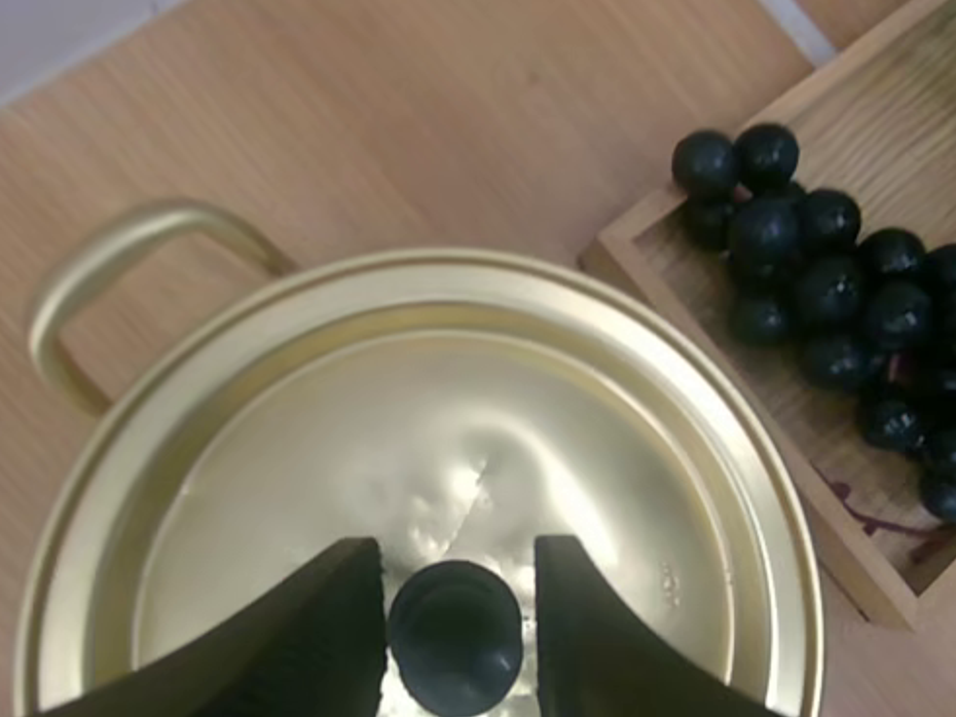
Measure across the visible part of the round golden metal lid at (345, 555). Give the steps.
Actual span ≈ 16.5 cm
Endpoints: (21, 629), (777, 457)
Apparent span = √((777 - 21)² + (629 - 457)²) = 775 px
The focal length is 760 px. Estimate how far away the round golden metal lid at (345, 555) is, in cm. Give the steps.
Distance from the camera = focal length × actual span / apparent span = 760 × 16.5 / 775 = 16.2 cm
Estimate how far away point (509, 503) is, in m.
0.17
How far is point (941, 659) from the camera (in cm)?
26.3
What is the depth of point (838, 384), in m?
0.23
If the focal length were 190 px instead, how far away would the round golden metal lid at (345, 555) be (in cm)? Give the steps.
Distance from the camera = focal length × actual span / apparent span = 190 × 16.5 / 775 = 4.0 cm
